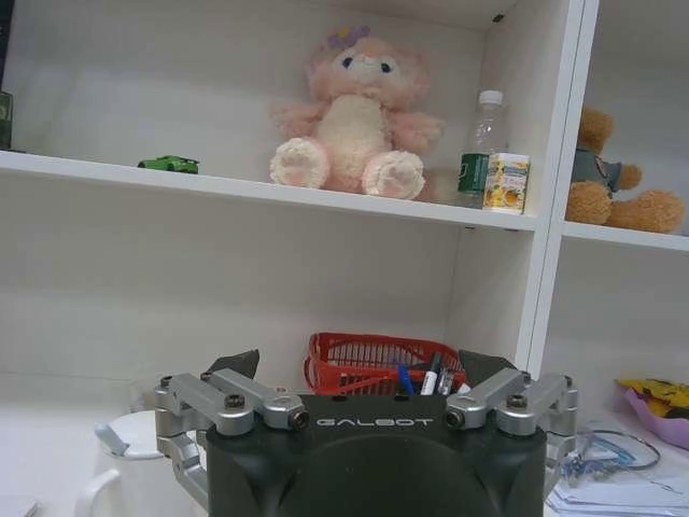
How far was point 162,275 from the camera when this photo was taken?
71.3 cm

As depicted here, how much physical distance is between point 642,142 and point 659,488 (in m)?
0.594

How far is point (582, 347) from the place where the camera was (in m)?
0.818

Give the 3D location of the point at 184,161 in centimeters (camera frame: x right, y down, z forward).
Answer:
(-19.4, -12.7, 52.7)

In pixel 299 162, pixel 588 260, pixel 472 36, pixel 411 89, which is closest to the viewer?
pixel 299 162

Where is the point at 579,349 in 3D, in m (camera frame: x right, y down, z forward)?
(0.469, 0.171, 0.817)

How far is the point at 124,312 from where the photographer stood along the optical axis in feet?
2.334

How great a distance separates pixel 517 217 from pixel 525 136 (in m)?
0.131

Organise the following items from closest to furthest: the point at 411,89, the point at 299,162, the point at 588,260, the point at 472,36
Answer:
the point at 299,162 → the point at 411,89 → the point at 472,36 → the point at 588,260

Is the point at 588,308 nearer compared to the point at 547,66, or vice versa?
the point at 547,66

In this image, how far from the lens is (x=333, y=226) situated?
0.737m

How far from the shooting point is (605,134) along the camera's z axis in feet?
2.162

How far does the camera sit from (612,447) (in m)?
0.610

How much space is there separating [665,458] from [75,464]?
84.3cm

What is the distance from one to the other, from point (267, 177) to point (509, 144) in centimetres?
38.5

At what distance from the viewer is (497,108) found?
2.020 ft

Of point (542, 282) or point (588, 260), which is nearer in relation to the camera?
point (542, 282)

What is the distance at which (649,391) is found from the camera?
76.5 cm

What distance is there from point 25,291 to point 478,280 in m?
0.740

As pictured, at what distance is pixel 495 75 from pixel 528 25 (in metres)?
0.095

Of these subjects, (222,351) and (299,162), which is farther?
(222,351)

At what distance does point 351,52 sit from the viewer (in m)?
0.616

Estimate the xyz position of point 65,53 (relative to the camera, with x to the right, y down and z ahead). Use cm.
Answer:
(-43.3, -33.0, 66.0)
